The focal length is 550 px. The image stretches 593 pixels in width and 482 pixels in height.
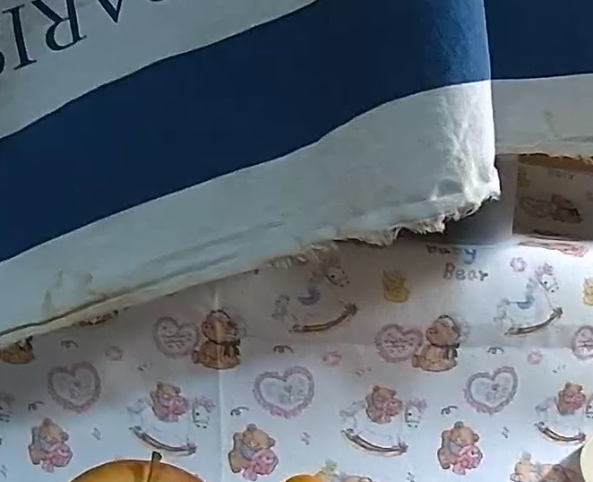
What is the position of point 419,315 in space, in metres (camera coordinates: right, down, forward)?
(0.073, 0.043, 0.316)

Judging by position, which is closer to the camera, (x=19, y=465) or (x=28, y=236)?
(x=28, y=236)

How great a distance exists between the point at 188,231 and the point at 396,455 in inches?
7.58

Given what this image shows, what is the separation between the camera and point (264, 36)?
0.25 meters

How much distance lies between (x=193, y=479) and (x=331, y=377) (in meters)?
0.14

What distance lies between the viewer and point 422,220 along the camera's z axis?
0.21m

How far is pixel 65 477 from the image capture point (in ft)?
1.00

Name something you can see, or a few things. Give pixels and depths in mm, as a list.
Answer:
- striped cloth [162, 41]: 253 mm

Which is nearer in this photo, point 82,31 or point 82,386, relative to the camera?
point 82,31

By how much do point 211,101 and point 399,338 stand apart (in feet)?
0.57

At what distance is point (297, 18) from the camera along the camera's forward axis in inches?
9.51

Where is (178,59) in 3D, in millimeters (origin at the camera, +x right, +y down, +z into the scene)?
(-56, -89, 252)

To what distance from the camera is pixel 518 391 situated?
1.081 feet

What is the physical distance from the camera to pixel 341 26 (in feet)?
0.74

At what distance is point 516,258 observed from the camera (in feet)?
1.05

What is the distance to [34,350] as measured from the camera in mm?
313

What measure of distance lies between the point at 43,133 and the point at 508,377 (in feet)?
1.01

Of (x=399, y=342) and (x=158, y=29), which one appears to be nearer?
(x=158, y=29)
